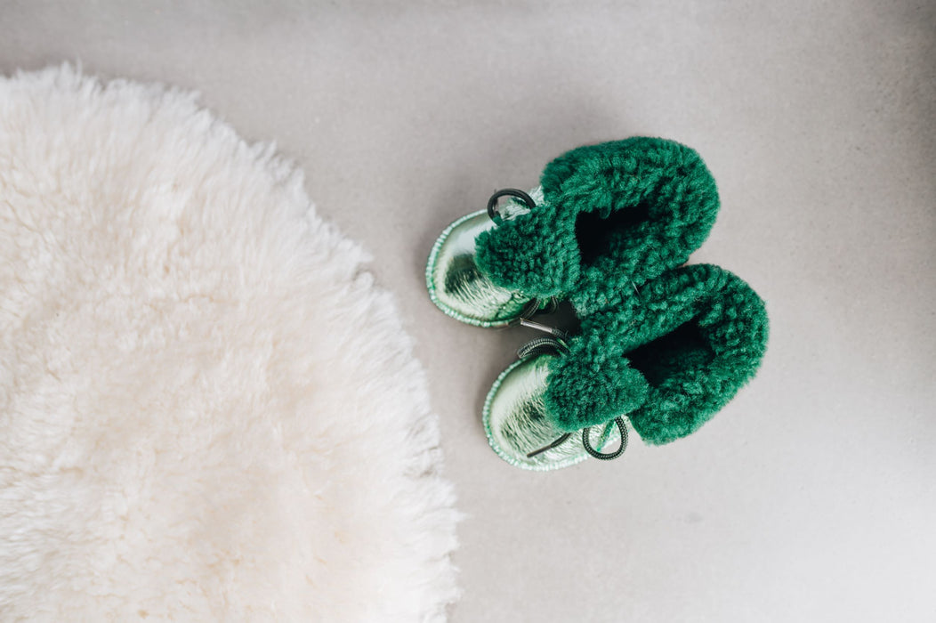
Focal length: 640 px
In the real world, the longest dimension of the shoe opening near x=673, y=353 is about 0.037 m.
Edge to edge, the pair of baby boots spans 0.140 m.
The true width of the shoe opening near x=673, y=353 is 0.019 m.
